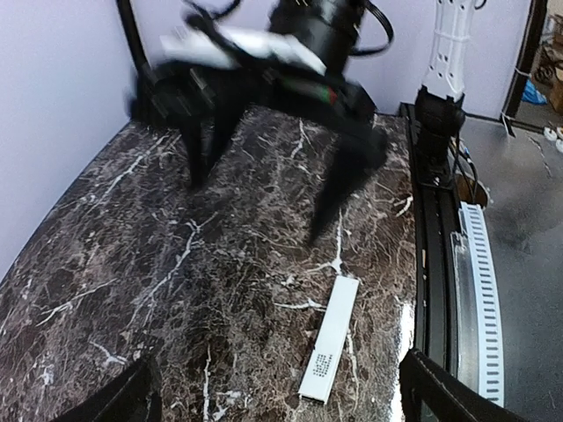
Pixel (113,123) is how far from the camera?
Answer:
0.72 m from the camera.
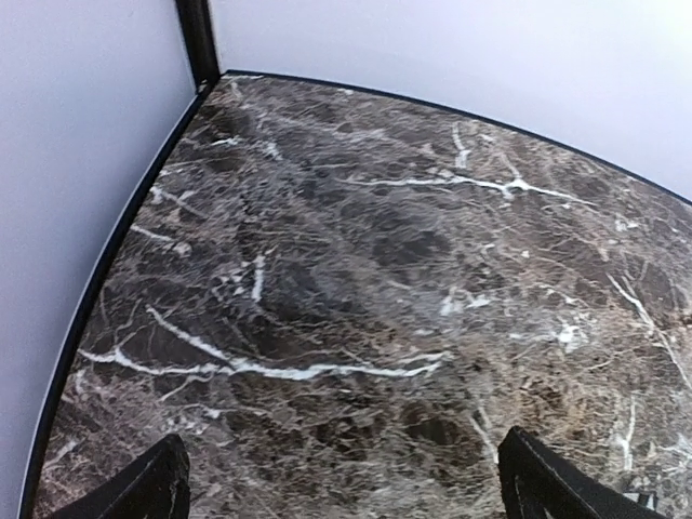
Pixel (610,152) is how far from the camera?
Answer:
0.39 m from the camera.
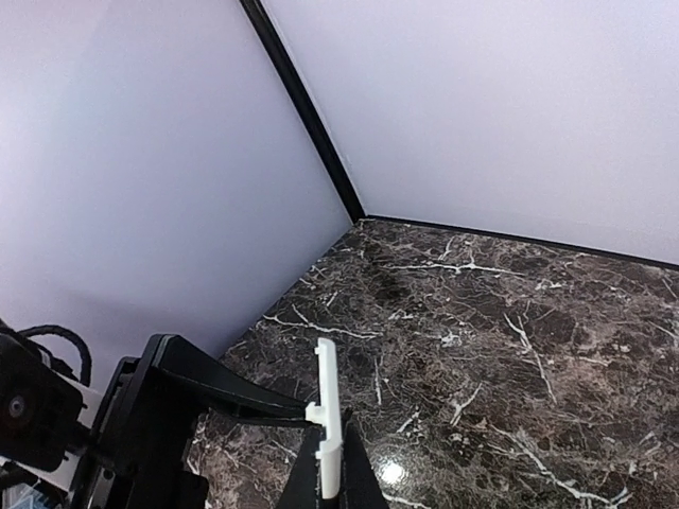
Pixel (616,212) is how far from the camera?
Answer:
0.45 m from the camera.
